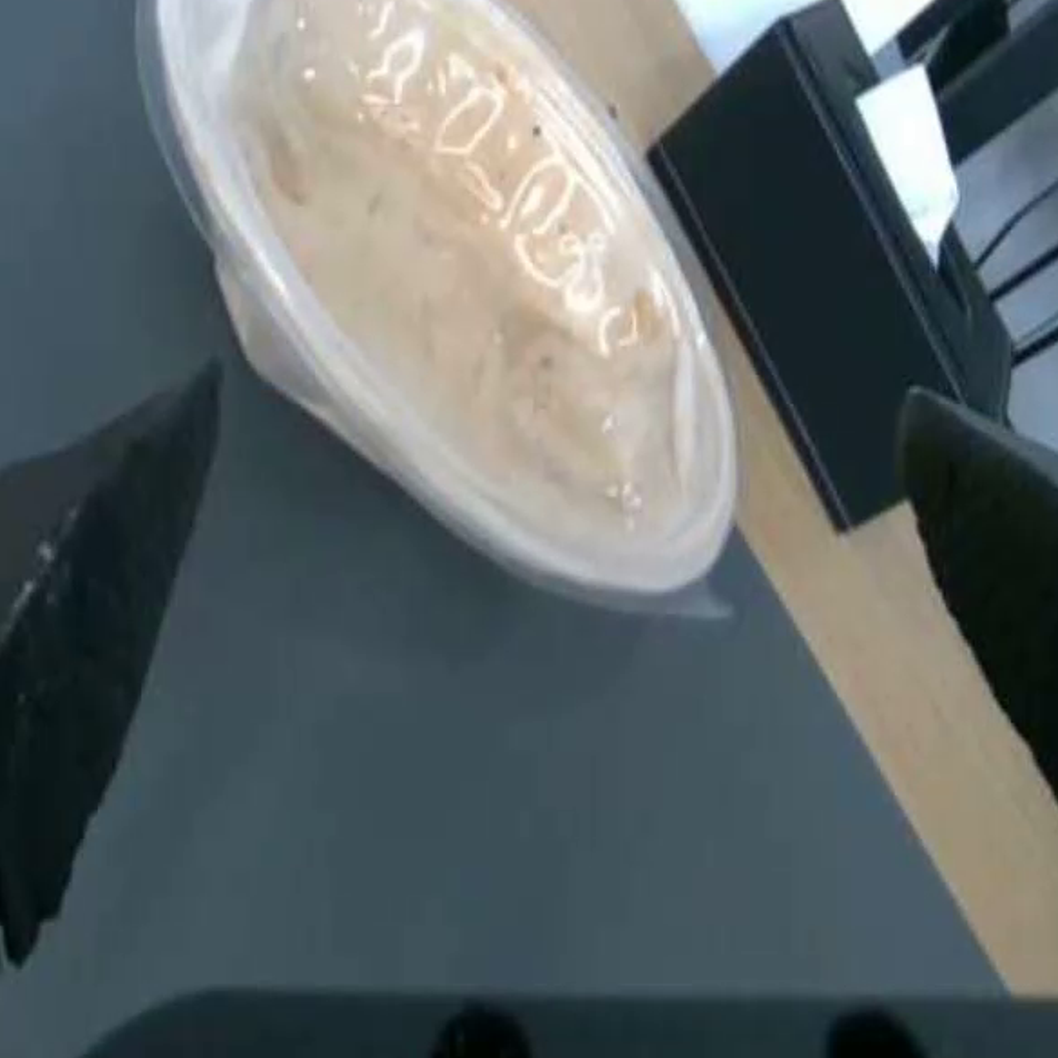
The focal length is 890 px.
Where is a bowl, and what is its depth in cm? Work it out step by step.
Position in the image: (453, 238)
Endpoints: (243, 347), (638, 174)
Span in the image = √((638 - 243)² + (347 - 174)²) = 431 px
Physical span ≈ 14.8 cm
Distance from the camera = focal length × physical span / span in the image = 890 × 14.8 / 431 = 30.6 cm
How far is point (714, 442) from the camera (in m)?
0.302
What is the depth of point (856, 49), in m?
0.514
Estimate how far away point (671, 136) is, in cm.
48.7
